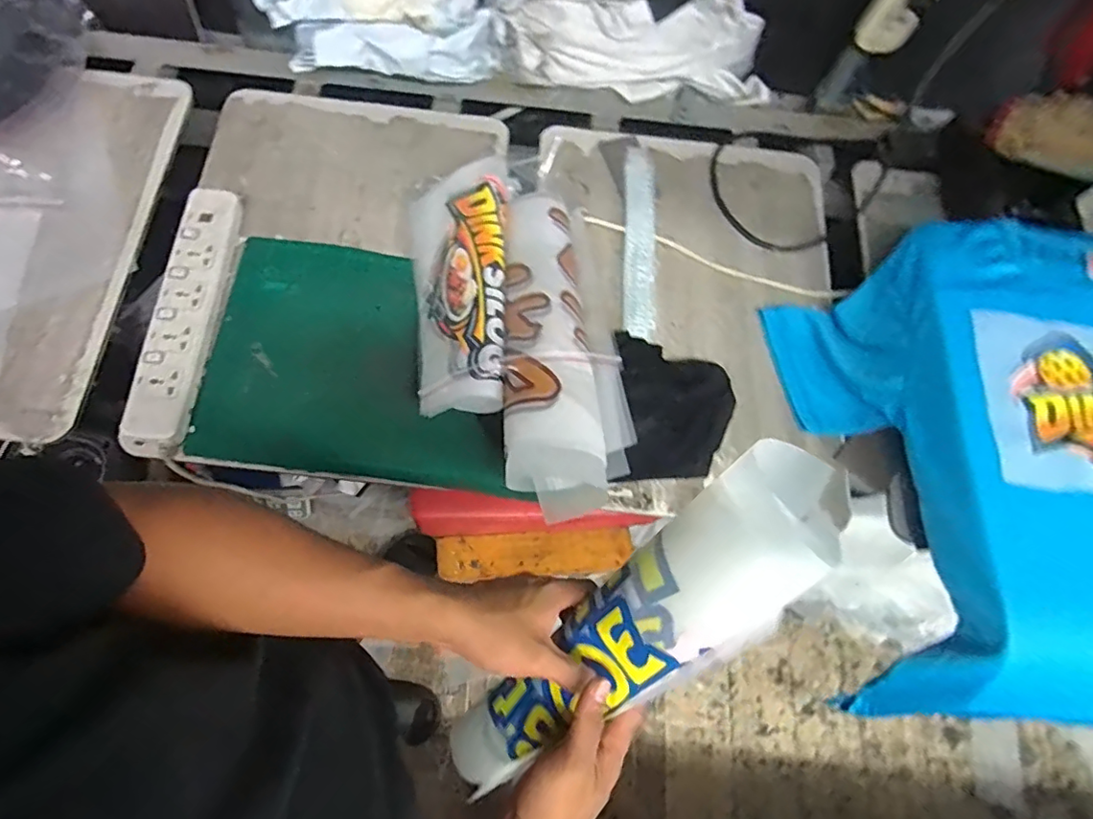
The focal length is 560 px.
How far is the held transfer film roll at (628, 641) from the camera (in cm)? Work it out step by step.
Opposite edges: (475, 799), (838, 467)
Physical size ≈ 35.3 cm
Size in the image = √((838 - 475)² + (799 - 467)²) = 492 px
Distance = focal length · physical size / size in the image = 560 · 35.3 / 492 = 40.2 cm
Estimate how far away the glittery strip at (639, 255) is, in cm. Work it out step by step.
Opposite edges: (640, 145), (639, 338)
Physical size ≈ 26.0 cm
Size in the image = √((640 - 639)² + (338 - 145)²) = 193 px
Distance = focal length · physical size / size in the image = 560 · 26.0 / 193 = 75.4 cm
